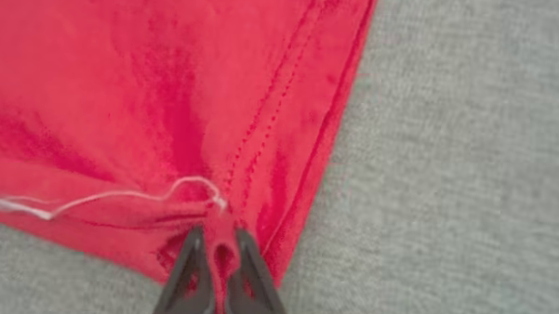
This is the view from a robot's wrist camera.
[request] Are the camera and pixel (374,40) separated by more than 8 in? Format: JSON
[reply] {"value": false}
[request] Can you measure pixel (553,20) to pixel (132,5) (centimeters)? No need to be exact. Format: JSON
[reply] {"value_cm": 12}
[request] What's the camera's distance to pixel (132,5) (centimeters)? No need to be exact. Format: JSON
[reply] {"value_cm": 14}
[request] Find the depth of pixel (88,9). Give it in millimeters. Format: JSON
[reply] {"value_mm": 145}
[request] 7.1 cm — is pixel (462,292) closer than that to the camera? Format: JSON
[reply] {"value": false}
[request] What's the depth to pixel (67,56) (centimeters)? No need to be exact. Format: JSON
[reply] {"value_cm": 14}
